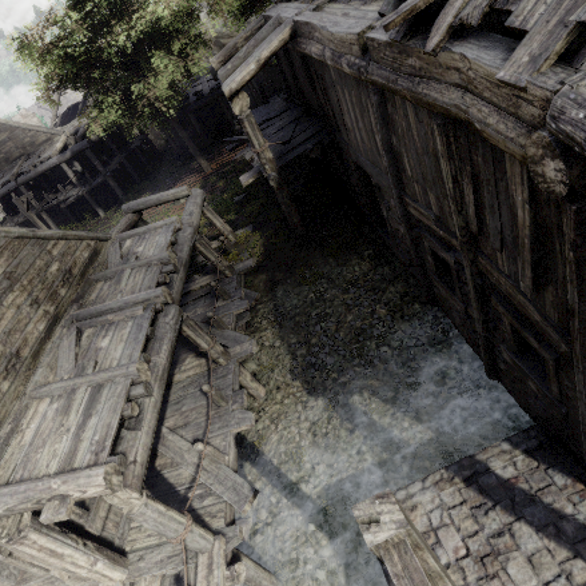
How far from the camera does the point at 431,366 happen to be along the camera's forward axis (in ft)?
34.0

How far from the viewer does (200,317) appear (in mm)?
13305

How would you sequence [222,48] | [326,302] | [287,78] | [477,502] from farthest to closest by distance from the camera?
1. [287,78]
2. [222,48]
3. [326,302]
4. [477,502]

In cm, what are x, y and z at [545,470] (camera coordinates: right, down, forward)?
(403, 285, 691)

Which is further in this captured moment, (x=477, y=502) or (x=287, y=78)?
(x=287, y=78)

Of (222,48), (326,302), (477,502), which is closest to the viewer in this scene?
(477,502)

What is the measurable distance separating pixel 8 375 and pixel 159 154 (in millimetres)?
30360

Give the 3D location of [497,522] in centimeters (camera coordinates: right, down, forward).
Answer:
(316, 357, 667)

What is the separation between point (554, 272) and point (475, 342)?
13.5 feet

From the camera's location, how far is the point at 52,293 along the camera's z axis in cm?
1020

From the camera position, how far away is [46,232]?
10713 millimetres

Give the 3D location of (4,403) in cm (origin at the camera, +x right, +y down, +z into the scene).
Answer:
(-553, 213, 801)

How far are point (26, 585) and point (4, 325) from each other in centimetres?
494

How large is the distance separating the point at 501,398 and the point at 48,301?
10461 mm

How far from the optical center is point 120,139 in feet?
114

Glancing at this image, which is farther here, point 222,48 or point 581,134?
point 222,48

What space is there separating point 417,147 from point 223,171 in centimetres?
1858

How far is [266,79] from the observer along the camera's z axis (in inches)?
1115

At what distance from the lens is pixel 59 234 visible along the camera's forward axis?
11.1 meters

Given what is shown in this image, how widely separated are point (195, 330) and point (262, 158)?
548 cm

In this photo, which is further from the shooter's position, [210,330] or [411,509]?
[210,330]

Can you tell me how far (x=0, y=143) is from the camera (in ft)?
102

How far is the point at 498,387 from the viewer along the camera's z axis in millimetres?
9323
